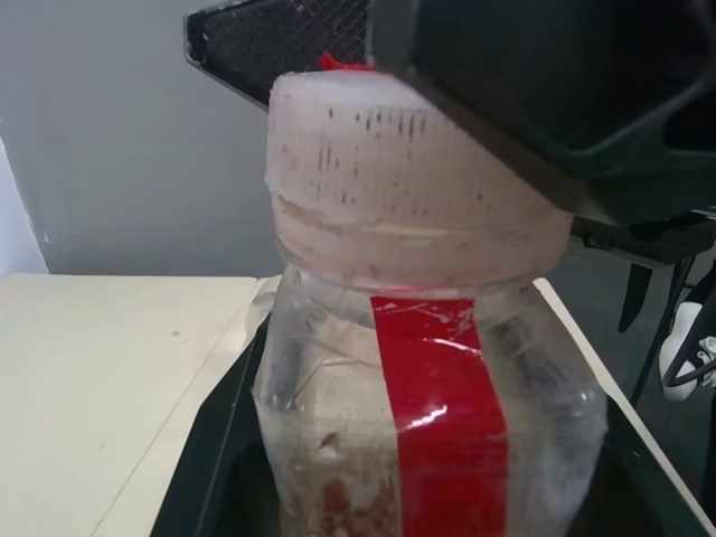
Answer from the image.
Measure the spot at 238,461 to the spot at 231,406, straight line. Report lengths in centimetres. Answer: 0.9 centimeters
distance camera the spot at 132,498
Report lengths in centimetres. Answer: 30.8 centimeters
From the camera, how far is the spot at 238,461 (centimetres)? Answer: 5.8 centimeters
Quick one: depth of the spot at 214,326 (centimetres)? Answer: 51.2 centimeters
